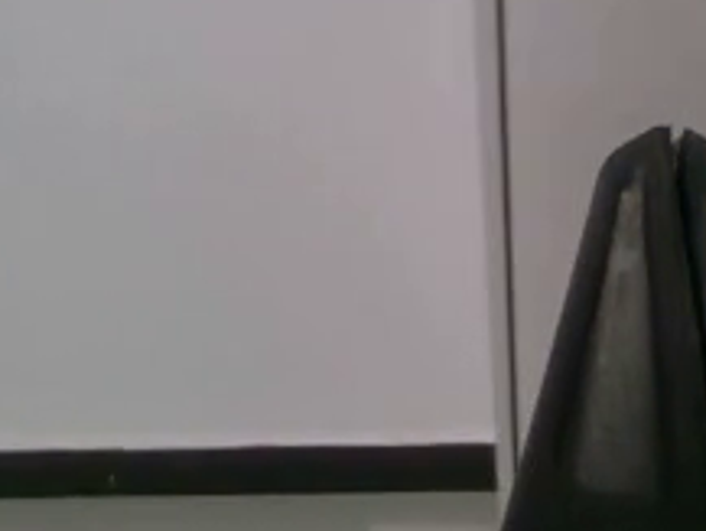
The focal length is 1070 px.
Q: Which one is less deep in the scene, point (349, 343) or point (411, 102)?
A: point (411, 102)
Q: Which one is less deep in the scene, point (300, 236) or point (424, 513)?
A: point (300, 236)
Q: Which one is less deep in the scene, point (388, 298) or point (112, 43)?
A: point (112, 43)
Q: From where this photo was taken, how far away is point (320, 219)?
A: 32.2 in
